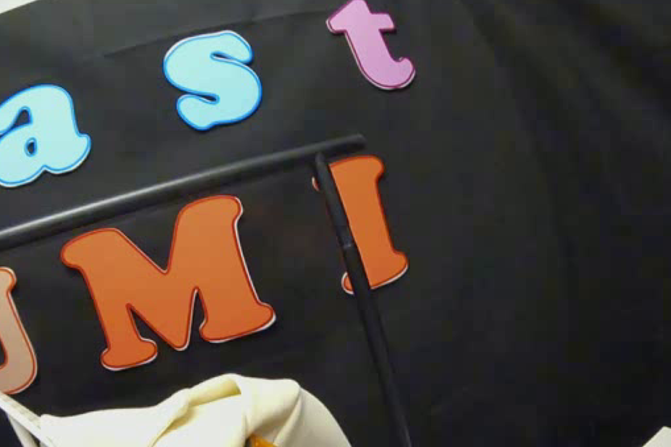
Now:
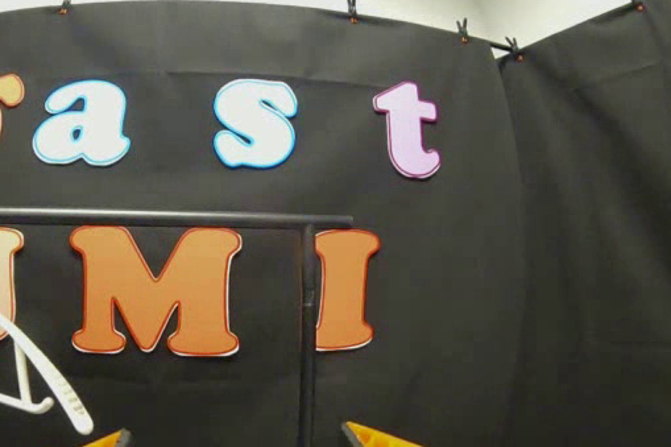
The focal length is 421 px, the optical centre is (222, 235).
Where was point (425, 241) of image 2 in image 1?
[426, 150]
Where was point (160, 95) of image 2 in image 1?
[104, 81]
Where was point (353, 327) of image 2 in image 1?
[388, 258]
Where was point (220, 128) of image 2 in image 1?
[179, 94]
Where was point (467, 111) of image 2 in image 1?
[421, 13]
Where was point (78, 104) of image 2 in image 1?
[23, 117]
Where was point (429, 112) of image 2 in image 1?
[385, 22]
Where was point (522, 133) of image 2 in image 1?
[481, 24]
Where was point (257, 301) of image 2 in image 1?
[278, 260]
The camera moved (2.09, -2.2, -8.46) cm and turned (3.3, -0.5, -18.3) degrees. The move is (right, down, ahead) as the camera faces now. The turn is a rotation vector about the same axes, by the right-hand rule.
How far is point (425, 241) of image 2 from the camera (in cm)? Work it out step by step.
Same point in image 1: (426, 150)
Lens distortion: too large to triangulate
Depth by eye ≈ 101.7 cm
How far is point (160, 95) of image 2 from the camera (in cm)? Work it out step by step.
Same point in image 1: (104, 81)
Lens distortion: too large to triangulate
Depth by eye ≈ 97.5 cm
